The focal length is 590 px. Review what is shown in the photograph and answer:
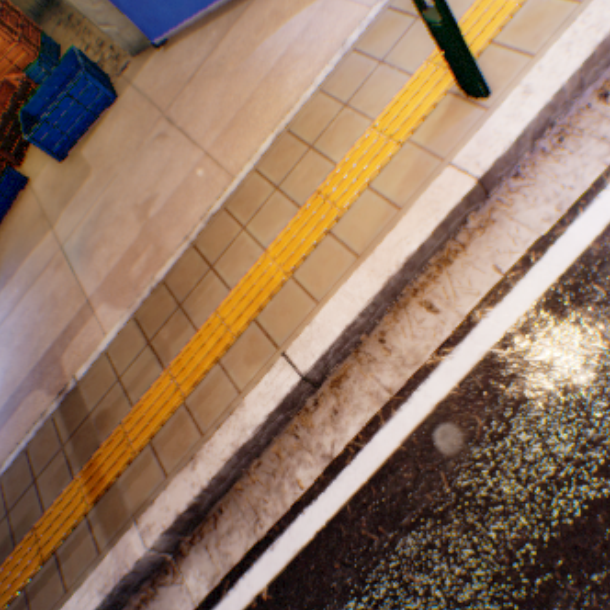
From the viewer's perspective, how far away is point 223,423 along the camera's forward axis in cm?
340

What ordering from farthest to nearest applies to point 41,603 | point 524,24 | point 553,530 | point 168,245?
point 168,245, point 41,603, point 524,24, point 553,530

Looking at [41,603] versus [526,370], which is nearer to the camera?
[526,370]

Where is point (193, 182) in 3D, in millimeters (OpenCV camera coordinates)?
(-849, -909, 4712)

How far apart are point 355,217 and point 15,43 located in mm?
5703

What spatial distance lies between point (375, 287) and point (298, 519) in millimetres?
1312

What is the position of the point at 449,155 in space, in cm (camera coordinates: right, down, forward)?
(79, -79, 327)

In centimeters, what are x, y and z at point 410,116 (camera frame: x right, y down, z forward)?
(63, -108, 358)

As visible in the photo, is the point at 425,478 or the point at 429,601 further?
the point at 425,478

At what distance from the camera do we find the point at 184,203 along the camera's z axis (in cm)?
467

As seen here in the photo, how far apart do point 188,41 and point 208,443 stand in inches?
160

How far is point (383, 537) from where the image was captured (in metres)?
2.73

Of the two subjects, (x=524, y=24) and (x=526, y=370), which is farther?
(x=524, y=24)

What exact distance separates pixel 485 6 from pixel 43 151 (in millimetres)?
4578

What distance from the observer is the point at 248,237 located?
13.1ft

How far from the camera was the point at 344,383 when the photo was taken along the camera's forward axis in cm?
325

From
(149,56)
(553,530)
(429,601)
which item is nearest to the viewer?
(553,530)

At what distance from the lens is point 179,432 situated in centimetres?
359

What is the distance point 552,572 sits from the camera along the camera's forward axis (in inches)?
88.1

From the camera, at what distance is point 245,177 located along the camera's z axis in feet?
14.2

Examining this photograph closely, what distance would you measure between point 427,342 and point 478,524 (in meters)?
0.97

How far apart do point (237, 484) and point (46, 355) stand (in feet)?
7.97

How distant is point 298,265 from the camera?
360cm
